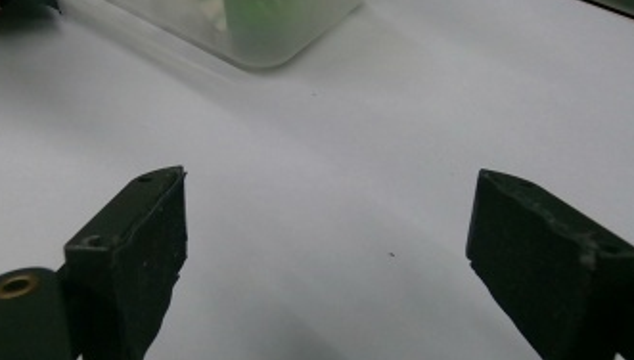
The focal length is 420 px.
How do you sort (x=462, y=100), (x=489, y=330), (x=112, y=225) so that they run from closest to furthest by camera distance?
(x=112, y=225) < (x=489, y=330) < (x=462, y=100)

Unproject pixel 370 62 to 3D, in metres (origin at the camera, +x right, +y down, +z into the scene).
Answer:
(0.032, -0.071, 0.250)

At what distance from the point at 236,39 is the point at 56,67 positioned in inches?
3.93

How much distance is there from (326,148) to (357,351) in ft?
0.305

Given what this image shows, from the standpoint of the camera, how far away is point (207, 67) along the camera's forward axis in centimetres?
22.7

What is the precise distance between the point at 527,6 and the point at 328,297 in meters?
0.291

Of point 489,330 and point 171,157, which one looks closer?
point 489,330

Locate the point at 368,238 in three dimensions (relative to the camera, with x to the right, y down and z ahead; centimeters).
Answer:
(2.1, 2.3, 17.2)

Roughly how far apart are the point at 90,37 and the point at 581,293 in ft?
0.851

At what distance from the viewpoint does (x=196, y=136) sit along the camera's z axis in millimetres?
194

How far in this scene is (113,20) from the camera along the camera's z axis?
9.61 inches

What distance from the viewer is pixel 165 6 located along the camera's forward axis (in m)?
0.223

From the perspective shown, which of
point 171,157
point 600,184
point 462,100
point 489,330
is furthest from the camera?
point 462,100

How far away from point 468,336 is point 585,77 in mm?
203

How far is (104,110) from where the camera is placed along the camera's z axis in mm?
197

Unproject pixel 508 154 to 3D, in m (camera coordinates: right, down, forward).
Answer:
(0.096, -0.013, 0.215)

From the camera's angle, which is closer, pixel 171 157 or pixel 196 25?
pixel 171 157

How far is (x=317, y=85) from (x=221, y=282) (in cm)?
12.4

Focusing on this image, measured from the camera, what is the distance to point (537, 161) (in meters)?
0.215

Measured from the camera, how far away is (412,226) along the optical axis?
0.179 m

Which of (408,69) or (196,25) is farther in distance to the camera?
(408,69)

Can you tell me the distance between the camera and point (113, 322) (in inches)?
2.51

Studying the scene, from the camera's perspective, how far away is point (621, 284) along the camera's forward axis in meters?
0.069
